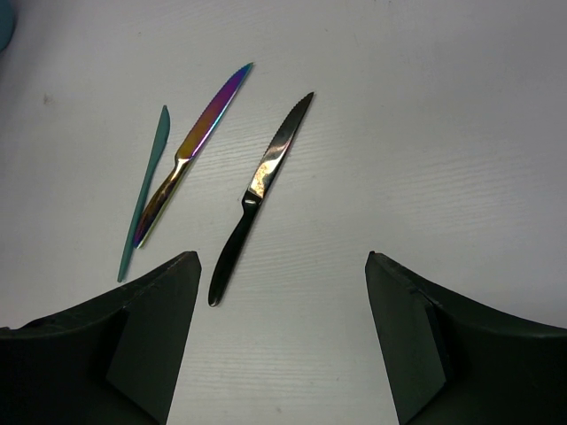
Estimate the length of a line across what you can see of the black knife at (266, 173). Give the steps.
Real span: about 20.1 cm
Edge pixels: (208, 301), (298, 103)
Apparent span = sqrt((298 - 208)^2 + (301 - 103)^2) = 217 px
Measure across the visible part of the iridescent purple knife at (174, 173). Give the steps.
Real span: about 20.0 cm
Edge pixels: (134, 239), (239, 69)
Apparent span = sqrt((239 - 134)^2 + (239 - 69)^2) = 200 px
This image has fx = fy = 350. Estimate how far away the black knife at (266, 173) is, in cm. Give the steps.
Depth = focal length * real span / apparent span = 350 * 20.1 / 217 = 32.4 cm
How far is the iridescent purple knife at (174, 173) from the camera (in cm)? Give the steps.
Depth = focal length * real span / apparent span = 350 * 20.0 / 200 = 35.0 cm
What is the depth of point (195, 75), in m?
0.34
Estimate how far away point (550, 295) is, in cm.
25.1
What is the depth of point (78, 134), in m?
0.39
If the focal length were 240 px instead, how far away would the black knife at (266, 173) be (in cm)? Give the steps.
Depth = focal length * real span / apparent span = 240 * 20.1 / 217 = 22.2 cm
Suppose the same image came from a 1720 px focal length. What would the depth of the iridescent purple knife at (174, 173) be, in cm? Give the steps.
Depth = focal length * real span / apparent span = 1720 * 20.0 / 200 = 172.0 cm
